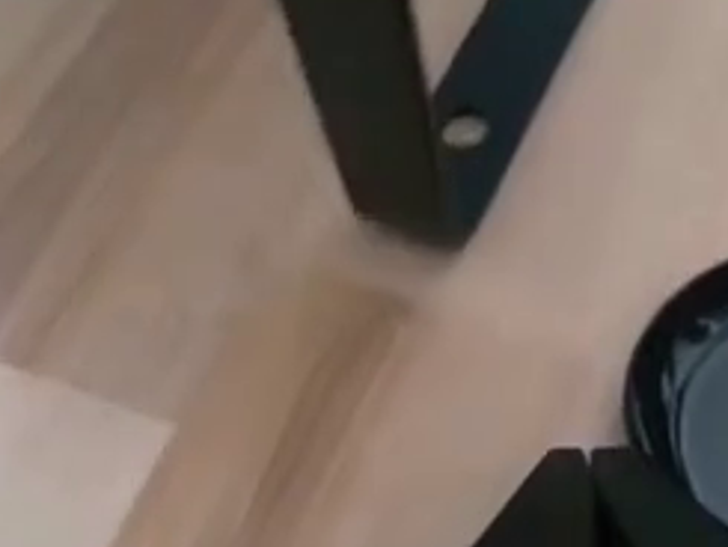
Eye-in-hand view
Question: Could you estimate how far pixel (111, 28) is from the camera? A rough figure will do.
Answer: 6 in

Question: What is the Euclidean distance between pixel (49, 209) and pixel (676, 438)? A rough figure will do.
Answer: 4 in

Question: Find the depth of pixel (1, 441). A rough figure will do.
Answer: 5 in

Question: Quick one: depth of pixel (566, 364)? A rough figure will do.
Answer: 4 in

